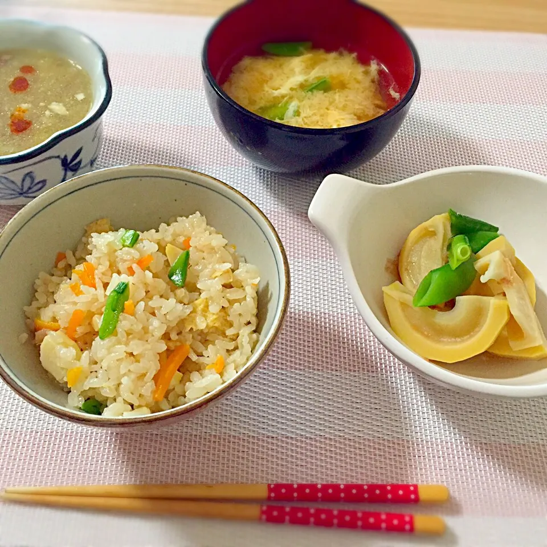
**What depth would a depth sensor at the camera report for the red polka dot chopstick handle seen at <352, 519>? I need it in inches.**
Around 13.4 inches

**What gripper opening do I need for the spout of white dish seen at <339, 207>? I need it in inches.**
Around 1.2 inches

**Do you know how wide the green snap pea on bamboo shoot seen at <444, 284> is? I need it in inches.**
Around 0.6 inches

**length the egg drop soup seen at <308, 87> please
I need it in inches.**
Around 4.0 inches

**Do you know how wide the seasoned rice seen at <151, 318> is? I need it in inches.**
Around 4.3 inches

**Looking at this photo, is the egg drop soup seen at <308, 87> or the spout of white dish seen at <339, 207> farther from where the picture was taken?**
The egg drop soup

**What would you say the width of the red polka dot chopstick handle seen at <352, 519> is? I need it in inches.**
Around 0.3 inches

